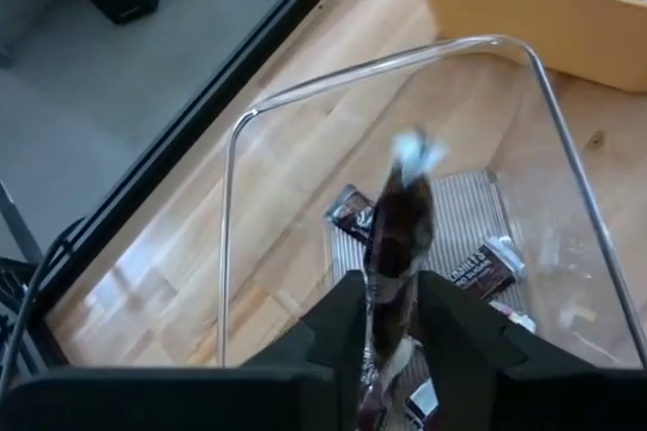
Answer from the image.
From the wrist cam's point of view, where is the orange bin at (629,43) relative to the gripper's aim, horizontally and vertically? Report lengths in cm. Right: 13.9 centimetres and up: 7.4 centimetres
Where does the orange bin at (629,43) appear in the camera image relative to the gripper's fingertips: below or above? Above
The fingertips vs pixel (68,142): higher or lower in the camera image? Lower
